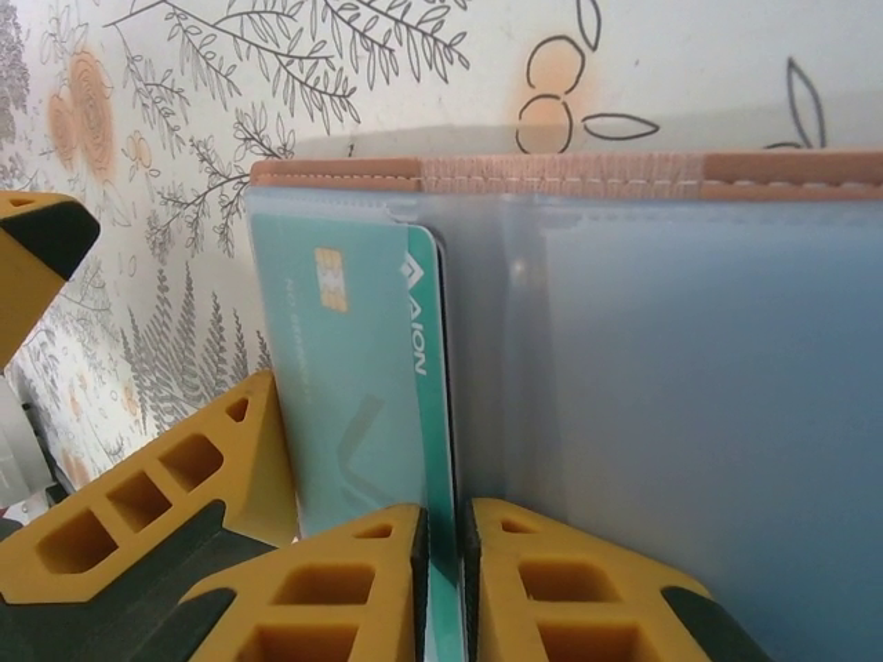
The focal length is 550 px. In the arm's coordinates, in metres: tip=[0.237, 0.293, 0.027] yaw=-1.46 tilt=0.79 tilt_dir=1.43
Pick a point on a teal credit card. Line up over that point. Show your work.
Teal credit card: pixel (351, 288)
Spot straight below the gripper: (446, 527)
Error right in the picture ≈ -0.020 m
Error up in the picture ≈ 0.040 m
Picture right, in the arm's axes = (cos(yaw), sin(yaw)) = (cos(-1.46), sin(-1.46)) = (0.111, -0.994)
Picture up, in the arm's axes = (-sin(yaw), cos(yaw)) = (0.994, 0.111)
Move = error right * picture right + error up * picture up = -0.020 * (0.111, -0.994) + 0.040 * (0.994, 0.111) = (0.038, 0.024) m
Target = tip + move = (0.237, 0.293) + (0.038, 0.024) = (0.275, 0.317) m
Length of the move = sqrt(0.038^2 + 0.024^2) = 0.045 m
Lined up already (within 0.02 m)? 0.045 >= 0.02, so no
